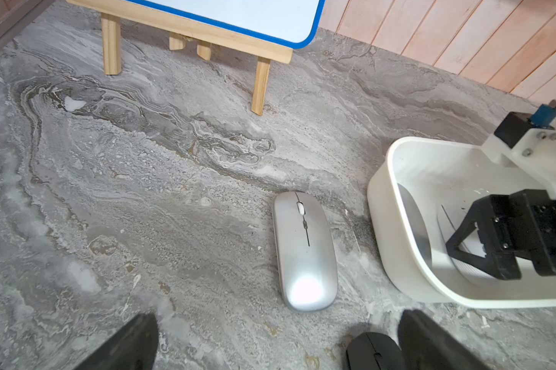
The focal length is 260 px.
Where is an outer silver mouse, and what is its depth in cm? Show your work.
Pixel: (306, 254)
Edges: (277, 253), (333, 247)
Span in the image = sqrt((333 - 277)^2 + (253 - 247)^2) = 56 px
Physical span: about 5.4 cm
Distance = focal length * physical span / span in the image = 260 * 5.4 / 56 = 25.1 cm
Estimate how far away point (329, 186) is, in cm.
30.6
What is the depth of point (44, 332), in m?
0.184
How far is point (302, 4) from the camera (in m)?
0.255
